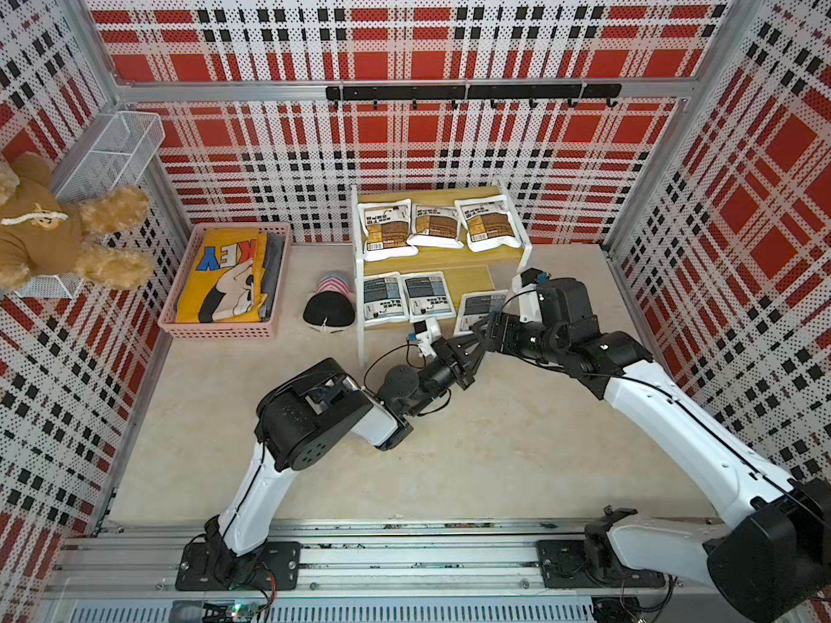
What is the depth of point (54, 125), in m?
0.77
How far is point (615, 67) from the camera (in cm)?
90.7
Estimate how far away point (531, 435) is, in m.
0.91
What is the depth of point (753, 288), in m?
0.81
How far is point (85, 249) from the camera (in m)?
0.62
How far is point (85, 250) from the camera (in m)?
0.62
